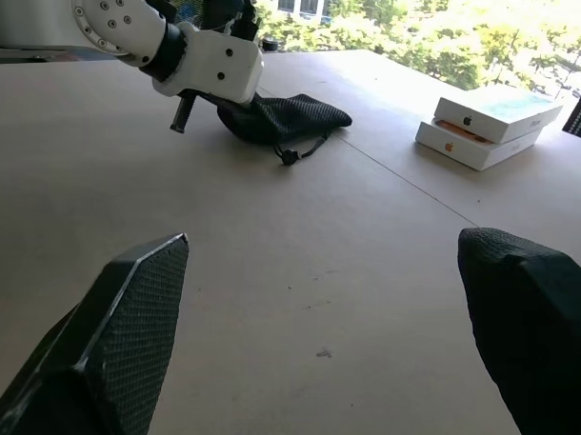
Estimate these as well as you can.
Operator: What's the spatial distance between pixel (x=226, y=294) and pixel (x=123, y=348), in centimetres? Roughly is fine. Number only.
Robot: 18
Operator: Looking at this photo, what's the depth of pixel (x=530, y=259), in centimetres? Roughly is fine. Number only.
Robot: 7
Operator: Estimate the camera's range to pixel (x=226, y=294). I need it in centimetres. Roughly is fine. Number only.
Robot: 24
Operator: distance camera pixel (x=223, y=193)
I need it in centimetres. Roughly is fine. Number only.
Robot: 34
